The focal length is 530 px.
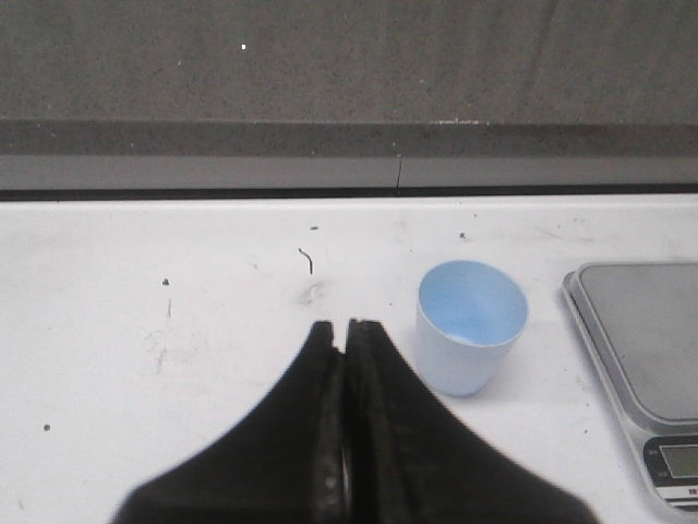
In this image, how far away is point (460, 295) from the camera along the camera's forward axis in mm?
409

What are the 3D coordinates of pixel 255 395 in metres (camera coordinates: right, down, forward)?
(-0.069, 0.116, 0.395)

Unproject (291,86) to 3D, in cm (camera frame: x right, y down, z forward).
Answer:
(-5.8, -15.0, 53.3)

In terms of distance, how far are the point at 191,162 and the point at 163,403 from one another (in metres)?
0.235

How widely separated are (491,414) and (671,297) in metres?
0.176

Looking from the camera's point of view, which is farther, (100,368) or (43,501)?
(100,368)

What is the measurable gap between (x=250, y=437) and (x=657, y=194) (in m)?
0.625

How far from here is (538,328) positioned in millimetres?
452

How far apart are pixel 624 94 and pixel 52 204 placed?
1.920 ft

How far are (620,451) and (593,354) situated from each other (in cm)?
6.9

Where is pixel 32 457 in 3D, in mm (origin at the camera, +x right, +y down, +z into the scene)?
(-210, 145, 355)

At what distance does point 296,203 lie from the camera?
552 mm

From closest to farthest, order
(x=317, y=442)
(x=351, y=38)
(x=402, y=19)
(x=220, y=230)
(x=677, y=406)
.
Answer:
1. (x=317, y=442)
2. (x=677, y=406)
3. (x=220, y=230)
4. (x=351, y=38)
5. (x=402, y=19)

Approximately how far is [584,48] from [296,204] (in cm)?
38.3

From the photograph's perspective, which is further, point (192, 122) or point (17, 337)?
point (192, 122)

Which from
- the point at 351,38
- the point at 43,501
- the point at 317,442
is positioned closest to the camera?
the point at 317,442

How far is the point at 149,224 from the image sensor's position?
1.706 ft

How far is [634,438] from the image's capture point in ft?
1.192

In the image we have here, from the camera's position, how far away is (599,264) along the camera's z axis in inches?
17.82

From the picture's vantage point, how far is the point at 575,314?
1.437 feet

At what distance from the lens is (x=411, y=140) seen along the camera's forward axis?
1.675 ft

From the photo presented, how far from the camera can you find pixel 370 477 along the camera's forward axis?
7.5cm

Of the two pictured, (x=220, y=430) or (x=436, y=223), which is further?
(x=436, y=223)
